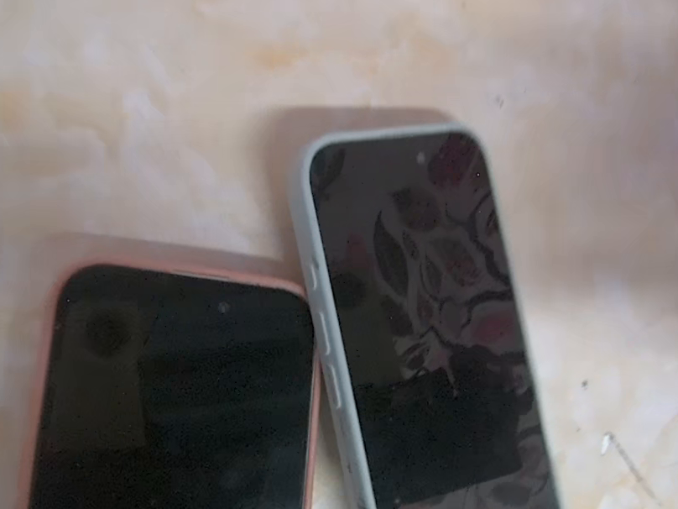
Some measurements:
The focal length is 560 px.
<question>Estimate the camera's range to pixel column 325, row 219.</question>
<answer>roughly 6.3 inches</answer>
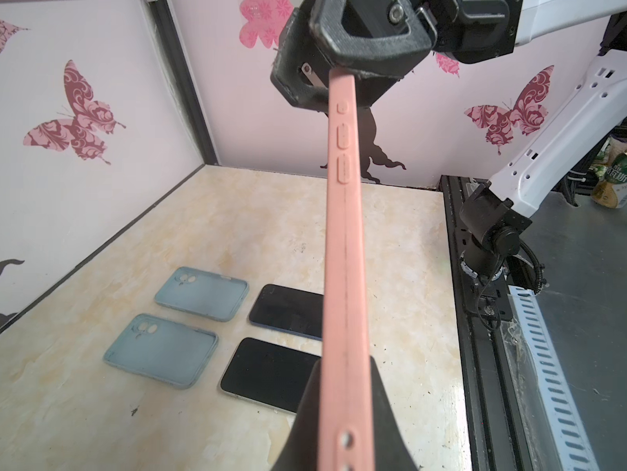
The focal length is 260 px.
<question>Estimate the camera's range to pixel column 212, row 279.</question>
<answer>roughly 20.0 inches</answer>
